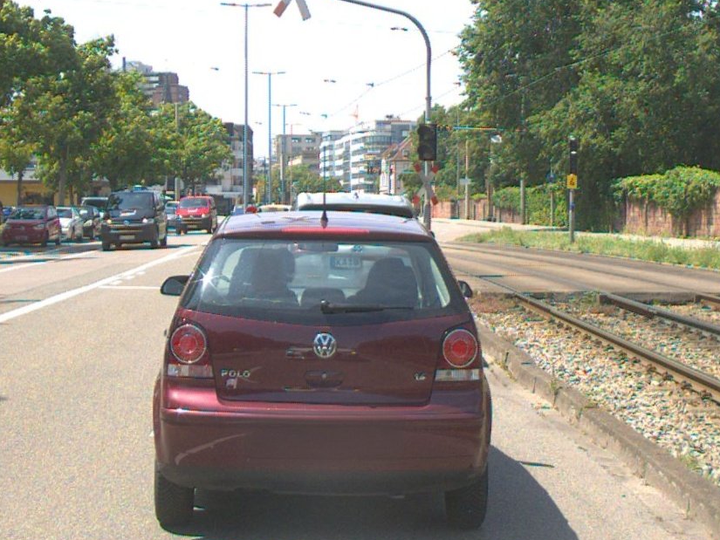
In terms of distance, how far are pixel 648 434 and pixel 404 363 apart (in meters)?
3.29

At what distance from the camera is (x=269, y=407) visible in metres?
6.12

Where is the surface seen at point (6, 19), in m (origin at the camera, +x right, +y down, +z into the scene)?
(-11.92, -8.06, 47.03)

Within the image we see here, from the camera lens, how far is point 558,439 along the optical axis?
960 centimetres

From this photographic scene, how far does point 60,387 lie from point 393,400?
6.06 m

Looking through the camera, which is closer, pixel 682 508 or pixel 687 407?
pixel 682 508

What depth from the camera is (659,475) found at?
8.25 m

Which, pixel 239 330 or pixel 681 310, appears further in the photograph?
pixel 681 310

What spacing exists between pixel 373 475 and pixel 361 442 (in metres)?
0.17

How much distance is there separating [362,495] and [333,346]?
0.63m

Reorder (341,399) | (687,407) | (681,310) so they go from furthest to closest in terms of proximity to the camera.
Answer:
(681,310), (687,407), (341,399)

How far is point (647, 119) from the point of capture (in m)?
65.8

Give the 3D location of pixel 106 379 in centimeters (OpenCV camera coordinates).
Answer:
(-223, 91, 1235)

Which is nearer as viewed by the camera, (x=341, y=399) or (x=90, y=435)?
(x=341, y=399)

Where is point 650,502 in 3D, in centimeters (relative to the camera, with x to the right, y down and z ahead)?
(156, 118, 767)

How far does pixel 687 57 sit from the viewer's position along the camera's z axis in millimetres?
66110

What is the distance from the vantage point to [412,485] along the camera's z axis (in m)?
6.27

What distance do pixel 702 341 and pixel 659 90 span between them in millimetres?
51070

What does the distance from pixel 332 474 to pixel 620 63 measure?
213 feet

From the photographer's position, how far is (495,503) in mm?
6465

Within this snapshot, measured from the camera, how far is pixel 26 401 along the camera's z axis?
10.8 meters

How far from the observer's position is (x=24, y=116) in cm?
6100

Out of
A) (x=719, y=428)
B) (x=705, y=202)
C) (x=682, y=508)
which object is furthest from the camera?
(x=705, y=202)
